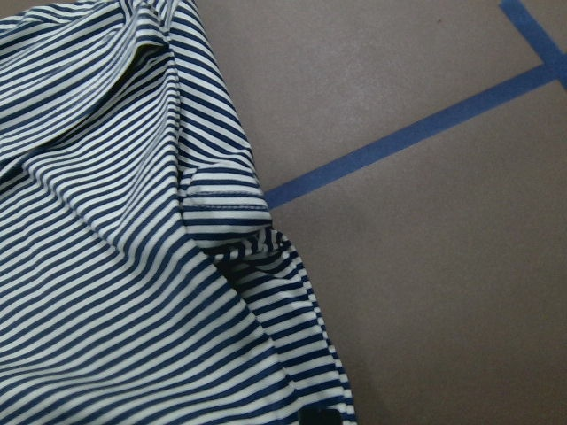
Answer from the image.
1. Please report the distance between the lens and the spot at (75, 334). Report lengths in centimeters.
20 cm
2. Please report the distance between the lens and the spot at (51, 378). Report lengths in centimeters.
19 cm
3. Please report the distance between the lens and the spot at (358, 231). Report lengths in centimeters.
19 cm
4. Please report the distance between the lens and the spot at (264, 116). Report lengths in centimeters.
22 cm
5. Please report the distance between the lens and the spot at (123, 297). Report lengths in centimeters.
20 cm
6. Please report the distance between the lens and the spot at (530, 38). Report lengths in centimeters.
20 cm
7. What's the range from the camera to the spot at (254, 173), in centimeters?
19 cm
